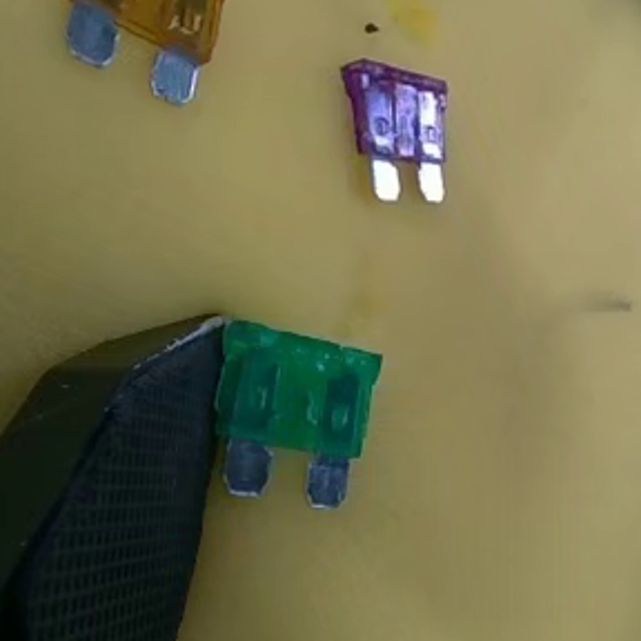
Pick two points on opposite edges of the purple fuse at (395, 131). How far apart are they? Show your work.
Real size ≈ 1.9 cm
Edges: (395, 67), (395, 199)
Size in pixels = 199 - 67 = 132 px
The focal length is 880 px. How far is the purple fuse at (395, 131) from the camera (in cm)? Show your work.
Distance = focal length · real size / size in pixels = 880 · 1.9 / 132 = 12.7 cm
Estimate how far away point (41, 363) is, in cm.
8.1
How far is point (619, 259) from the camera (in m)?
0.171
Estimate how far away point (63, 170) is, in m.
0.087
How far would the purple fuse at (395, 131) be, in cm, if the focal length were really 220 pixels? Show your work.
Distance = focal length · real size / size in pixels = 220 · 1.9 / 132 = 3.2 cm
